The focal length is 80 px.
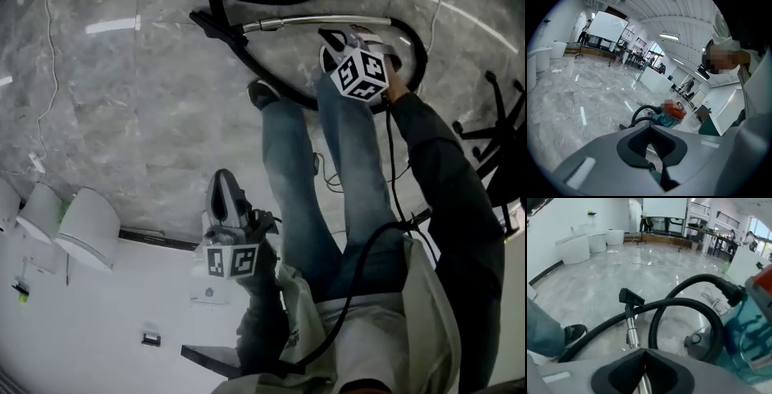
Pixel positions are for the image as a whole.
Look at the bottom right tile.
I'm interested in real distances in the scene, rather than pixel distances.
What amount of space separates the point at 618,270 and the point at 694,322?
871mm

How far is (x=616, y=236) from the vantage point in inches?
90.99

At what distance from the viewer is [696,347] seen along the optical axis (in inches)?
10.30

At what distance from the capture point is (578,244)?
3.448 feet

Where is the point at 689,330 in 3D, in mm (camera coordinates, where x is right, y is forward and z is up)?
(209, 393, -176)

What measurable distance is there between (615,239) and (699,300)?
2.912 metres

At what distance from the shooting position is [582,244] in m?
1.095

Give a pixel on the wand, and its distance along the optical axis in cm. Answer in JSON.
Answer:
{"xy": [633, 331], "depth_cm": 23.4}

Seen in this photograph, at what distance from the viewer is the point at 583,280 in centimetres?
72.1

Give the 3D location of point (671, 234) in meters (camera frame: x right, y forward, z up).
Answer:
(1.011, 3.472, 2.866)

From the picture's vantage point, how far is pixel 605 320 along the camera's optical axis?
1.344 ft

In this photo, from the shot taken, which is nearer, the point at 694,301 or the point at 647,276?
the point at 694,301

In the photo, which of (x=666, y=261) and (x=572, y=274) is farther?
(x=666, y=261)

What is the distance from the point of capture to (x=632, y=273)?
86.0cm

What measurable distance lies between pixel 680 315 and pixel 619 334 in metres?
0.351

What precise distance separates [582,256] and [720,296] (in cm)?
200.8

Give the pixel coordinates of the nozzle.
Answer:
[629,297]

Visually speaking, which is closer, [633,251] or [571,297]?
[571,297]

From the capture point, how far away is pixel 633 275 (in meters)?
0.822
